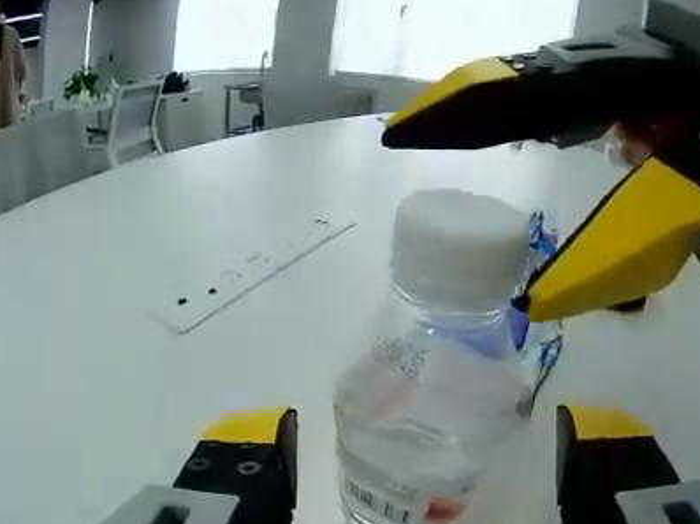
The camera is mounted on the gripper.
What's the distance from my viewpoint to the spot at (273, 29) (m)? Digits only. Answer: 2.827
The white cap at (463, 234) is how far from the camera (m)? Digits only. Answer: 0.072
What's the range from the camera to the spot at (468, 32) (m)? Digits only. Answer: 2.080
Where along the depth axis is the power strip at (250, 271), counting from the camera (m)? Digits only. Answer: 0.385
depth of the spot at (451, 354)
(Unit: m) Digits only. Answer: 0.082
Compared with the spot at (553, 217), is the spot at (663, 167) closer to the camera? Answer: Yes.
